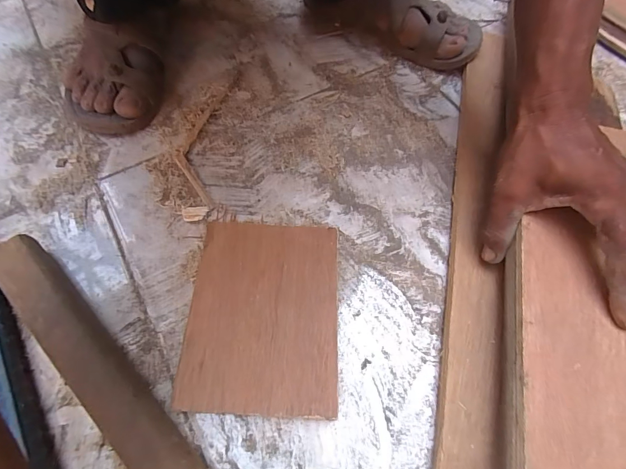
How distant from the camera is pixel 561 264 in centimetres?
26.3

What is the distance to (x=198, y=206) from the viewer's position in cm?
35.1

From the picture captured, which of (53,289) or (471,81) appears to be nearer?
(53,289)

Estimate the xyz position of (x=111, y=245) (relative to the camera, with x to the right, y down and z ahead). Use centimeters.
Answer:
(-18.6, 1.0, 33.1)

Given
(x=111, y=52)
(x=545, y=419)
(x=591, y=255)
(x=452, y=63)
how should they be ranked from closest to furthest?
(x=545, y=419)
(x=591, y=255)
(x=111, y=52)
(x=452, y=63)

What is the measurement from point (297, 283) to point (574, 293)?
0.666 ft

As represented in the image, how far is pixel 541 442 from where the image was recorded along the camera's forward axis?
205 millimetres

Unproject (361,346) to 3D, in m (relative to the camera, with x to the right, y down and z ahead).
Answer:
(0.039, 0.091, 0.291)

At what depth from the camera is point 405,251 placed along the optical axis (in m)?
0.335

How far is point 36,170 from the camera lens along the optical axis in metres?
0.371

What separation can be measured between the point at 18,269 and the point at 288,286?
0.705 feet

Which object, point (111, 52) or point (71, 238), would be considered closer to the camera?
point (71, 238)

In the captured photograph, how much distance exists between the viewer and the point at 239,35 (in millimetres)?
488

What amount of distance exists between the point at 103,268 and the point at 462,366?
0.309 meters

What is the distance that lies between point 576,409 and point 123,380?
11.51 inches

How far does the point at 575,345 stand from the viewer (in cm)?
23.3

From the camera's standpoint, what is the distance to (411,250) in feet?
1.101

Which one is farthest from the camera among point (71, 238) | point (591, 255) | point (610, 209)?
point (71, 238)

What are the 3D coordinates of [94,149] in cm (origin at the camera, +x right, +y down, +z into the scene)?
(-23.6, -9.2, 38.8)

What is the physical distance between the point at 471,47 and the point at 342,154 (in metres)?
0.227

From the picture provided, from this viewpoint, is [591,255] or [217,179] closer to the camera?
[591,255]

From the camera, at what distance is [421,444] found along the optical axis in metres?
0.258

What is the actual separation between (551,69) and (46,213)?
0.452 metres
